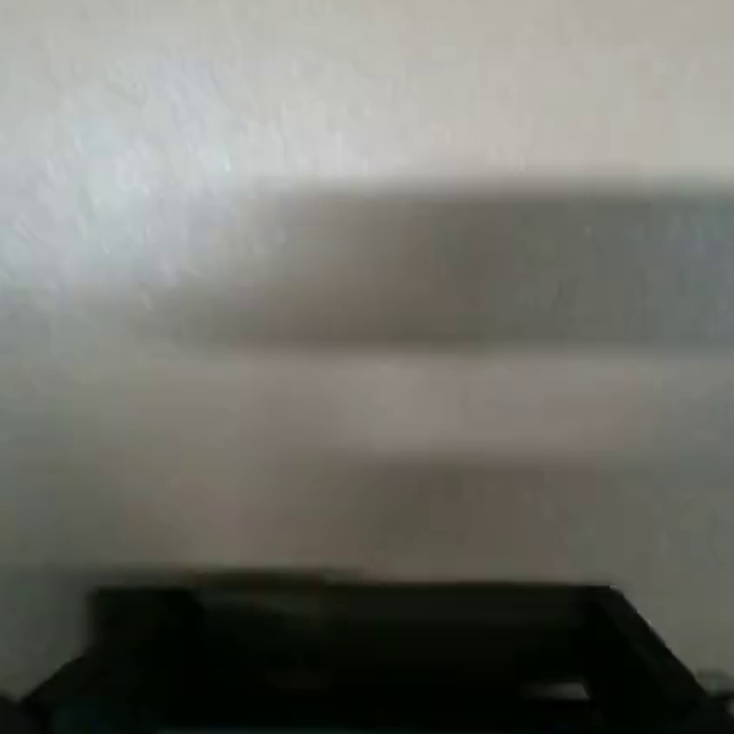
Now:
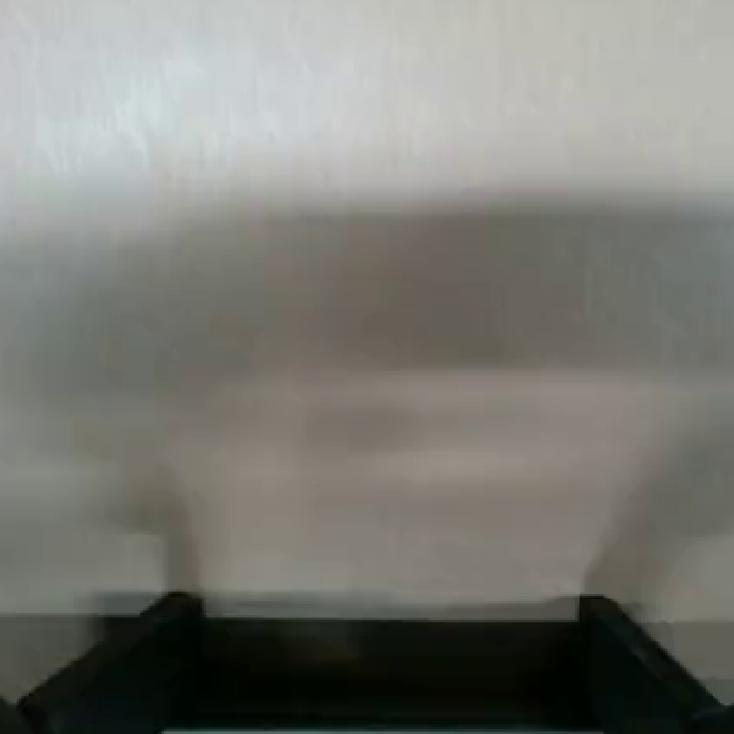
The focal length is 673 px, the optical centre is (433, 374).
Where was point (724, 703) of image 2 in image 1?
on the gripper
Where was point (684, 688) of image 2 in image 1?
on the gripper
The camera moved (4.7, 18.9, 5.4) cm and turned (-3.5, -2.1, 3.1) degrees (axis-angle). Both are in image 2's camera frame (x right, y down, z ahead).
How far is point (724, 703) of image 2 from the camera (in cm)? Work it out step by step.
Same point in image 1: it moves with the camera, so can't triangulate
Estimated depth ≈ 9.4 cm
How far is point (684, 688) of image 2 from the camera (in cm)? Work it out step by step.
Same point in image 1: it moves with the camera, so can't triangulate
Estimated depth ≈ 9.7 cm
